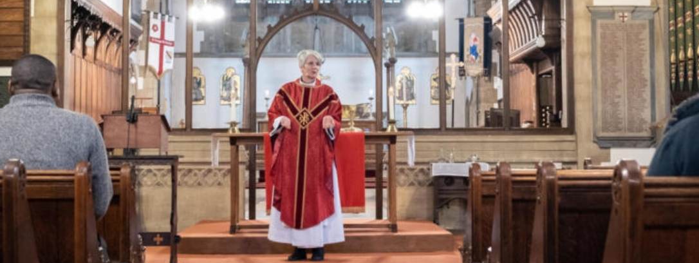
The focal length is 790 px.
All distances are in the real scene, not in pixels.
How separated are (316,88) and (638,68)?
364cm

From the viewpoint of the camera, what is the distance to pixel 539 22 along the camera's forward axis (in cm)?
961

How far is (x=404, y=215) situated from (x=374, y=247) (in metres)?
1.39

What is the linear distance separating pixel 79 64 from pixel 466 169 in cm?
476

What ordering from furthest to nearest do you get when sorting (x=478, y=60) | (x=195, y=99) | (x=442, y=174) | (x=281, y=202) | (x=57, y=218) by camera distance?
(x=195, y=99) > (x=478, y=60) > (x=442, y=174) > (x=281, y=202) > (x=57, y=218)

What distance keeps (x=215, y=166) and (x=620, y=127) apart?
13.3ft

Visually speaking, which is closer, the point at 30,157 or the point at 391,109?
the point at 30,157

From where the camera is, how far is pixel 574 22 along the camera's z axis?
26.9 ft

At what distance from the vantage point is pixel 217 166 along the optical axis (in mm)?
7745

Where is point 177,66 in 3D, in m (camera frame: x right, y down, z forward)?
(-3.88, -1.46, 17.78)

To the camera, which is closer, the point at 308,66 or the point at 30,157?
the point at 30,157

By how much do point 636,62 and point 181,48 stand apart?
12141mm

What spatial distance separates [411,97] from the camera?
60.4 feet

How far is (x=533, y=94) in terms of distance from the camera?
11157 millimetres

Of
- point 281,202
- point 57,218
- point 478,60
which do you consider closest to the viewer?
point 57,218

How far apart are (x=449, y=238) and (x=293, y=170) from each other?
4.85 ft

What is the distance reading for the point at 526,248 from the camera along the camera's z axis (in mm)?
3437

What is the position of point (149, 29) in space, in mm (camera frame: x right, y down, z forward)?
(-2171, -1104, 8476)

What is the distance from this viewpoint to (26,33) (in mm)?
7784

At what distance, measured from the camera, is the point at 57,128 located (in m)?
3.12

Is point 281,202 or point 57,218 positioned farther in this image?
point 281,202

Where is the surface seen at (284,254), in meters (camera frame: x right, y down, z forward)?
(-0.53, 1.00, 6.48)

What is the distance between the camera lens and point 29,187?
290 cm
